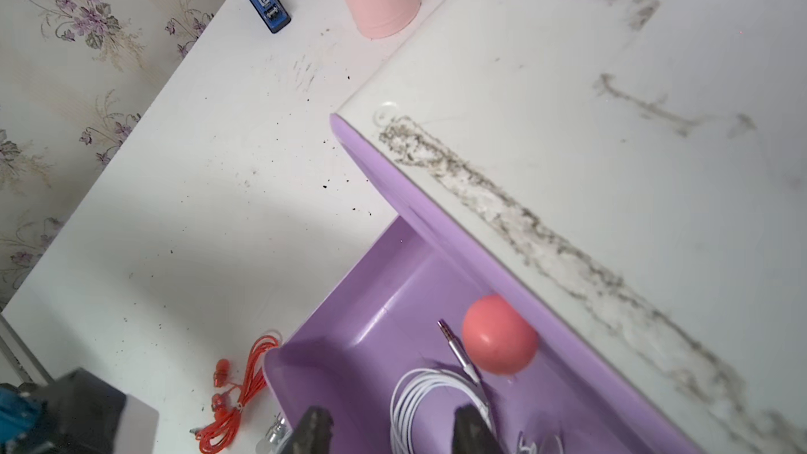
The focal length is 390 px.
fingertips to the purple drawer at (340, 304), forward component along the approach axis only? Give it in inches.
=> The along-axis distance from the fingertips to the purple drawer at (340, 304) works out to 5.5 inches.
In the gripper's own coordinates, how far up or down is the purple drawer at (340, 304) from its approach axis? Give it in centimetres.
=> In the gripper's own frame, the vertical correction needed to align with the purple drawer at (340, 304) is 8.2 centimetres down.
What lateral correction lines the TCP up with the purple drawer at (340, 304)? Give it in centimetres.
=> Relative to the jaws, the side-to-side position of the purple drawer at (340, 304) is 3.0 centimetres to the left.
